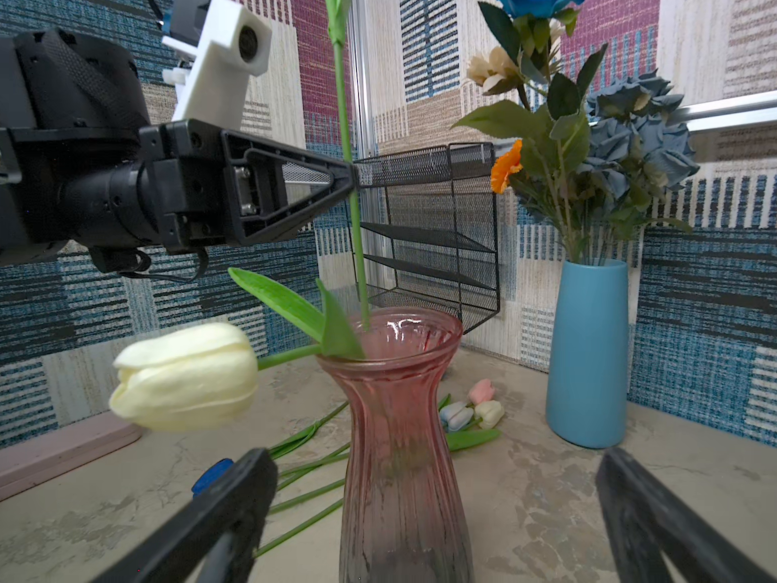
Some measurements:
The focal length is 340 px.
I'm trying to figure out the layout here. Is the pink vase seen at x=406, y=542 on the left or the right of the blue vase seen at x=586, y=406 in the photo? left
with the pink vase seen at x=406, y=542 as reference, is the cream tulip seen at x=189, y=373 up or down in the image up
The pink tulip seen at x=483, y=392 right of jaws? Yes
which direction does the pink vase seen at x=406, y=542 need to be dragged to reach the cream tulip seen at x=189, y=373, right or left? left
Does the gripper undershoot the blue vase seen at x=586, y=406 with its fingertips when it advances 50 centimetres in its pointing direction? No
